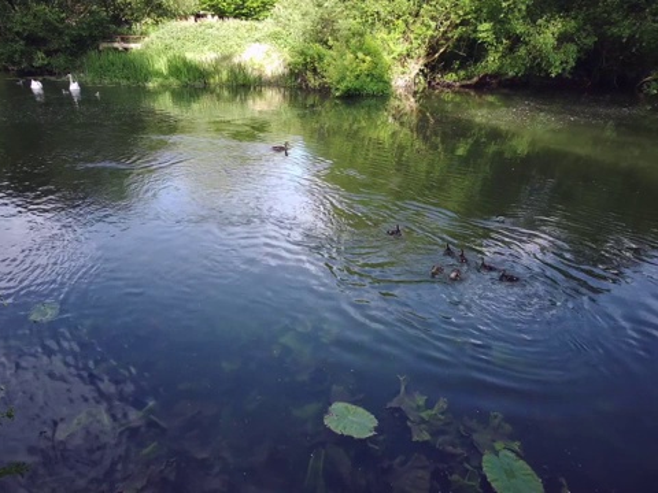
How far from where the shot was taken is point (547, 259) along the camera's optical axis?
10.1 metres

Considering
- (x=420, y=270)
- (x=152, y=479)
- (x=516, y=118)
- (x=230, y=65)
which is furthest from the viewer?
(x=230, y=65)

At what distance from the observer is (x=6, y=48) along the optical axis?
3135cm

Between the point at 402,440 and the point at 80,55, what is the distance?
3431 cm

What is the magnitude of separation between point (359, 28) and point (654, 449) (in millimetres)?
25231

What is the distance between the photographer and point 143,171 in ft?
47.6

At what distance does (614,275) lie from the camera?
962 centimetres

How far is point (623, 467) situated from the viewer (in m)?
5.80

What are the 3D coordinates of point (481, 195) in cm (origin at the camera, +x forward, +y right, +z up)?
(1367, 391, 132)

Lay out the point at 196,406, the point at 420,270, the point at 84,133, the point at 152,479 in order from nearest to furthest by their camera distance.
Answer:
the point at 152,479 < the point at 196,406 < the point at 420,270 < the point at 84,133

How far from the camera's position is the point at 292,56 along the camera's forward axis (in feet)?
93.5

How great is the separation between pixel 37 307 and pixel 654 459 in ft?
27.8

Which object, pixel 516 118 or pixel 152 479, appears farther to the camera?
pixel 516 118

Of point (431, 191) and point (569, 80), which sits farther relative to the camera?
point (569, 80)

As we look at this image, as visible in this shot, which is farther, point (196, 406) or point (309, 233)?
point (309, 233)

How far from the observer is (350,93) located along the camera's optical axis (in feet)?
91.0

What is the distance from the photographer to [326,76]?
2771 cm

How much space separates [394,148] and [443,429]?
42.7ft

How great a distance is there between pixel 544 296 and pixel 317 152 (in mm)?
9797

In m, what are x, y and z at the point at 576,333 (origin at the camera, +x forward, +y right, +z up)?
(7.95, 3.65, -1.29)

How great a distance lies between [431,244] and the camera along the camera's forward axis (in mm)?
10579

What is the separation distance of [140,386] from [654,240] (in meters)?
10.4

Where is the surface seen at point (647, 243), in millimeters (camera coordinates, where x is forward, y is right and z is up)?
(11098, 6533, 70)
